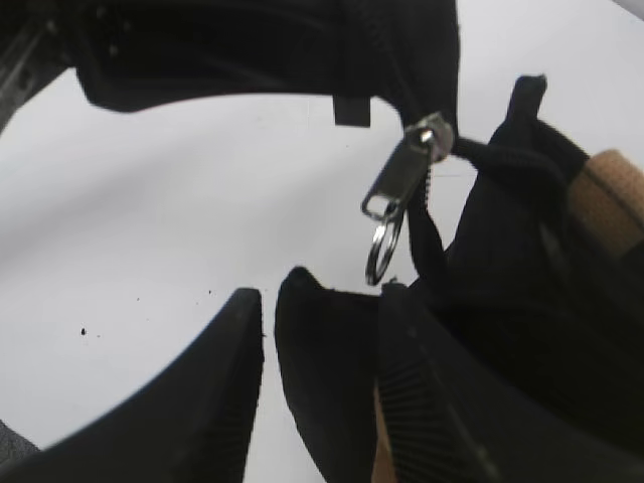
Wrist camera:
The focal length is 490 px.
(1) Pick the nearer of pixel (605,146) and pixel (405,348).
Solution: Pixel (405,348)
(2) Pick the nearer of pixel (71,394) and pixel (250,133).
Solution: Pixel (71,394)
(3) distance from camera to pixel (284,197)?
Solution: 37.3 cm
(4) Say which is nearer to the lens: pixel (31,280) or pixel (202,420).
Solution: Pixel (202,420)
